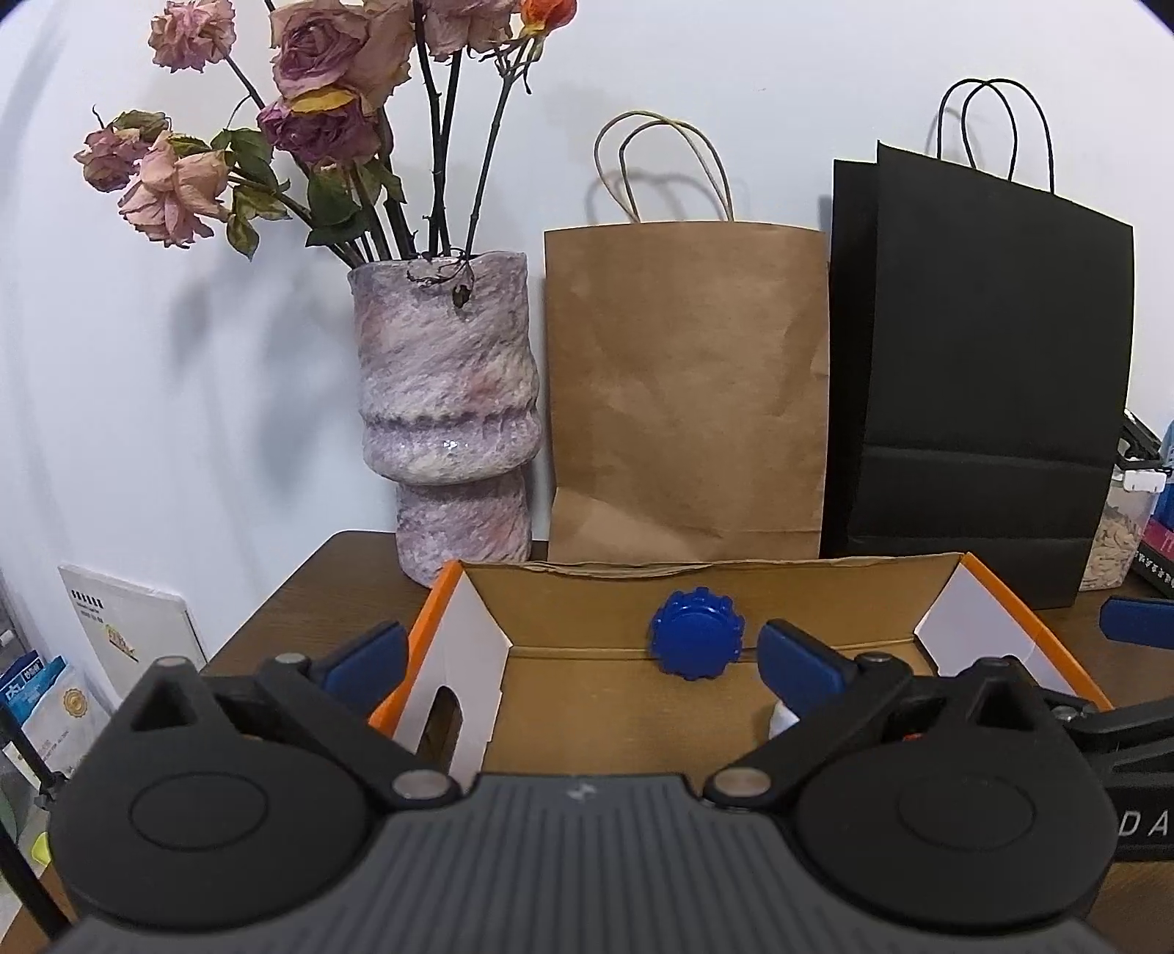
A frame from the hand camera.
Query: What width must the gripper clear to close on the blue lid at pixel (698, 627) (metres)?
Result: Probably around 0.052 metres.
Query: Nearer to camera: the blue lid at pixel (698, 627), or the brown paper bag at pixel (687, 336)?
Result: That would be the blue lid.
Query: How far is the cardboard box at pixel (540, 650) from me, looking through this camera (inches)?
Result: 12.9 inches from the camera.
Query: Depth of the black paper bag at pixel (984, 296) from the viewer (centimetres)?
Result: Somewhere near 27.4 centimetres.
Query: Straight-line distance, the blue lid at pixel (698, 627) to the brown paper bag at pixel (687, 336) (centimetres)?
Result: About 19.3 centimetres apart.
